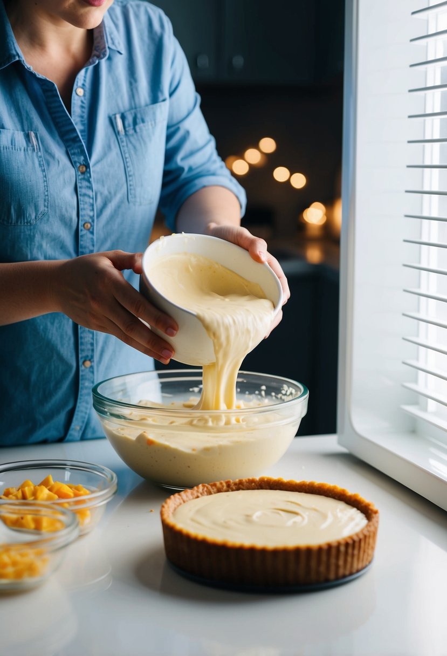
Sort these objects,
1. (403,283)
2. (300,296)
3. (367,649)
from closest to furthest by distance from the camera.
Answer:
(367,649) → (403,283) → (300,296)

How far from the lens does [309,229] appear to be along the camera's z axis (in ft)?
11.4

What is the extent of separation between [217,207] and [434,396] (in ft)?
2.03

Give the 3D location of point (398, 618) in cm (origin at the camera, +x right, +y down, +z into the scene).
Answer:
(18, 30, 72)

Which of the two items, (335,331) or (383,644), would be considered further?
(335,331)

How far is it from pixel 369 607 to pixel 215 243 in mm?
562

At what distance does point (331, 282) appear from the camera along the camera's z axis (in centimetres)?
293

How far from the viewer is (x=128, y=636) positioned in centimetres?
69

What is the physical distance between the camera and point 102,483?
946 millimetres

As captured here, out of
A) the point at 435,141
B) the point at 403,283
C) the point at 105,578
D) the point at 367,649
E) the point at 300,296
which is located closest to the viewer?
the point at 367,649

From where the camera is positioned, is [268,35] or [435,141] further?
[268,35]

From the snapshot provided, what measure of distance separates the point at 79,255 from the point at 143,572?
2.39ft

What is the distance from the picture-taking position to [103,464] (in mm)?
1155

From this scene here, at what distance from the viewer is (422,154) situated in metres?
1.17

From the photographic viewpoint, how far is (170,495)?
3.43 feet

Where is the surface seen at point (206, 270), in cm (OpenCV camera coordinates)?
(-3, -9, 108)

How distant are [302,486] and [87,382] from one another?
0.63 metres

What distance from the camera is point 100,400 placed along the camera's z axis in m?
1.04

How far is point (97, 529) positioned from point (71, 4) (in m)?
0.84

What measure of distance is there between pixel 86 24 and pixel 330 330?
2.00 meters

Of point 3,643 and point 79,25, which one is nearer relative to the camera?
point 3,643

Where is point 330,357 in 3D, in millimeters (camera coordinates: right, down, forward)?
(459, 129, 3029)

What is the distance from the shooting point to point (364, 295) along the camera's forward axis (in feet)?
3.93
